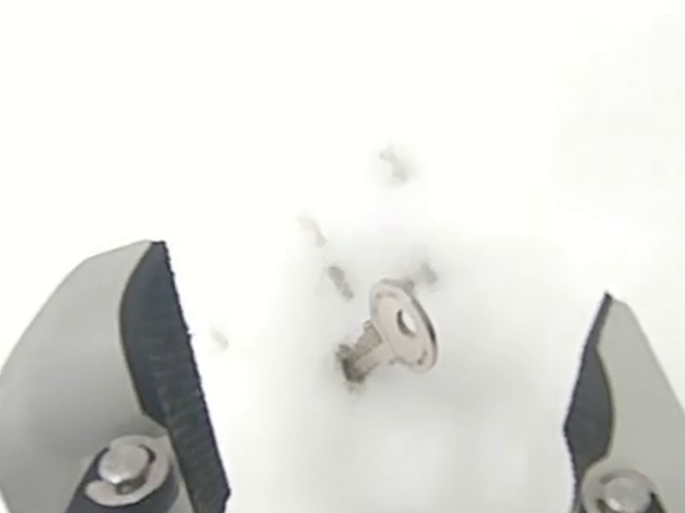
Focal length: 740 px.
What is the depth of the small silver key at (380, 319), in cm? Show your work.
True size: about 1.8 cm
Edges: (373, 286), (390, 365)
Size in pixels = sqrt((390 - 373)^2 + (365 - 286)^2) = 81 px
Distance = focal length * true size / size in pixels = 740 * 1.8 / 81 = 16.4 cm
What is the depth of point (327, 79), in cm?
17.9
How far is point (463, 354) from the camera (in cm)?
16.4
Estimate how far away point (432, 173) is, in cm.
17.0
